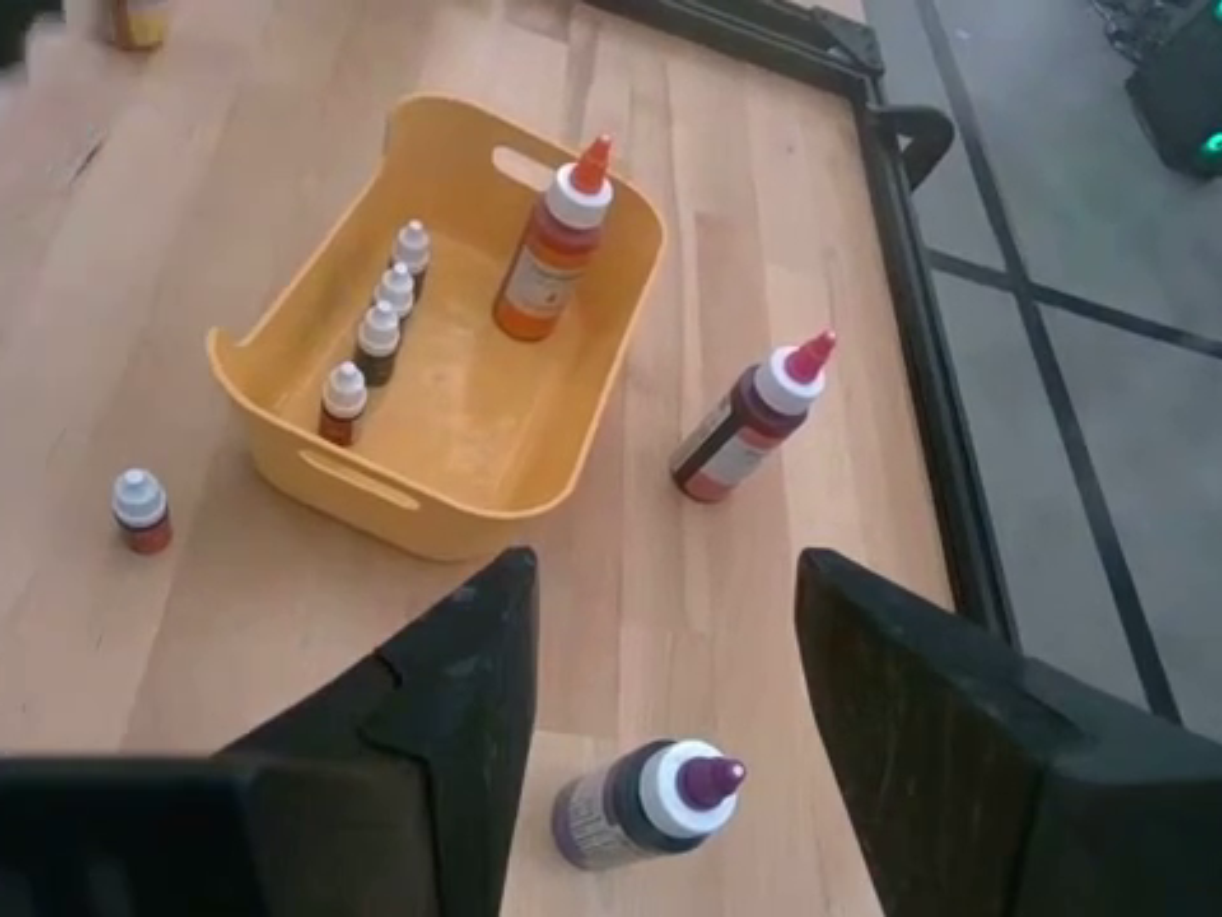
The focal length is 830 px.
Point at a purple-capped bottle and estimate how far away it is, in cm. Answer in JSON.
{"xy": [645, 806], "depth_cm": 25.7}
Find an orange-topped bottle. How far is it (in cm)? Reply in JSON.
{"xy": [561, 240], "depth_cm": 37.8}
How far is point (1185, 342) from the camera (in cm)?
230.4
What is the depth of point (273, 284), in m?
0.406
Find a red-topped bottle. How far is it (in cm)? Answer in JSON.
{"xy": [759, 411], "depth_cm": 36.8}
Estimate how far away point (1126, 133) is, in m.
2.932
